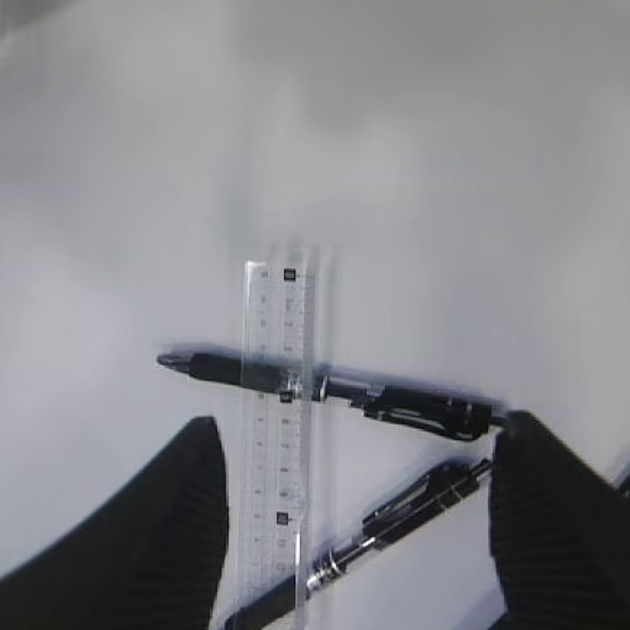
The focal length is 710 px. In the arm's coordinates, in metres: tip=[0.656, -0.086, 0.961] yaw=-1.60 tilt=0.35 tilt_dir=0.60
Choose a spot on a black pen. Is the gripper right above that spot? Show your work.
Black pen: at (448, 414)
Going straight down, the gripper lands at: (435, 288)
Error right in the picture ≈ 0.007 m
Error up in the picture ≈ -0.048 m
Picture right, in the arm's axes = (cos(yaw), sin(yaw)) = (cos(-1.60), sin(-1.60)) = (-0.029, -1.000)
Picture up, in the arm's axes = (-sin(yaw), cos(yaw)) = (1.000, -0.029)
Move = error right × picture right + error up × picture up = 0.007 × (-0.029, -1.000) + (-0.048) × (1.000, -0.029) = (-0.048, -0.006) m
Goal = tip + move = (0.656, -0.086) + (-0.048, -0.006) = (0.608, -0.092) m
Length of the move = √((-0.048)² + (-0.006)²) = 0.048 m
Lined up (within 0.02 m)? 0.048 ≥ 0.02, so no
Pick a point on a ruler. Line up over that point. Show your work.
Ruler: at (274, 548)
Going straight down, the gripper lands at: (435, 288)
Error right in the picture ≈ -0.066 m
Error up in the picture ≈ -0.111 m
Picture right, in the arm's axes = (cos(yaw), sin(yaw)) = (cos(-1.60), sin(-1.60)) = (-0.029, -1.000)
Picture up, in the arm's axes = (-sin(yaw), cos(yaw)) = (1.000, -0.029)
Move = error right × picture right + error up × picture up = -0.066 × (-0.029, -1.000) + (-0.111) × (1.000, -0.029) = (-0.109, 0.069) m
Goal = tip + move = (0.656, -0.086) + (-0.109, 0.069) = (0.547, -0.017) m
Length of the move = √((-0.109)² + 0.069²) = 0.129 m
Lined up before moving (within 0.02 m)? 0.129 ≥ 0.02, so no
